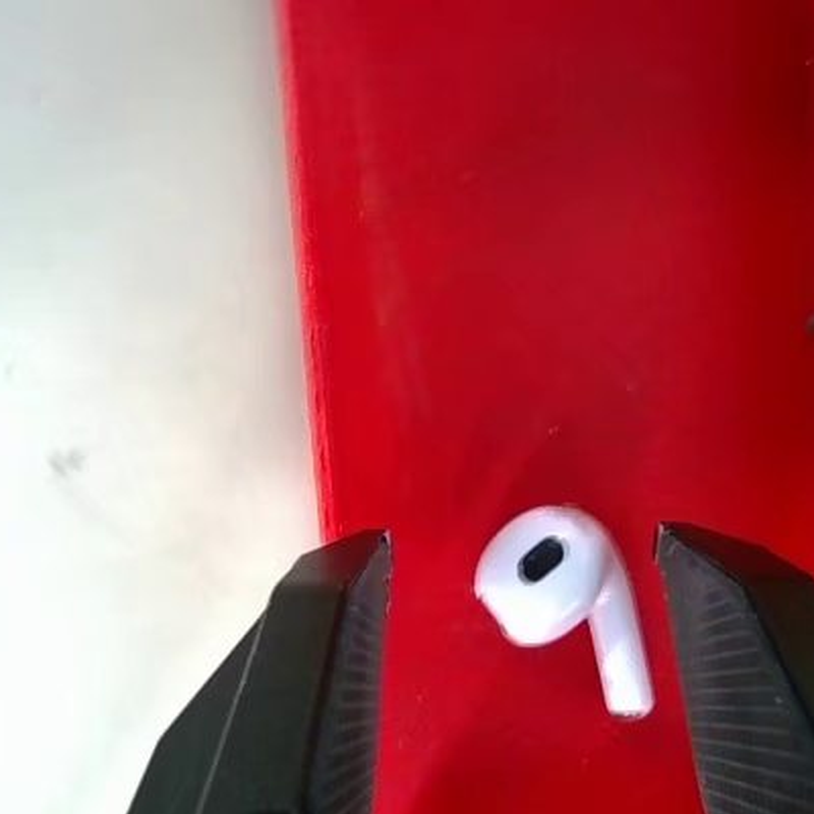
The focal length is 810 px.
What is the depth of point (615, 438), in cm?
11.8
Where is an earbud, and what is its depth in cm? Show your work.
Position in the image: (552, 574)
Edges: (511, 523), (649, 710)
Size in pixels = sqrt((649 - 511)^2 + (710 - 523)^2) = 232 px
Real size ≈ 3.1 cm
Distance from the camera = focal length * real size / size in pixels = 810 * 3.1 / 232 = 10.8 cm
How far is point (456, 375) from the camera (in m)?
0.117
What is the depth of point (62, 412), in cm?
11.7
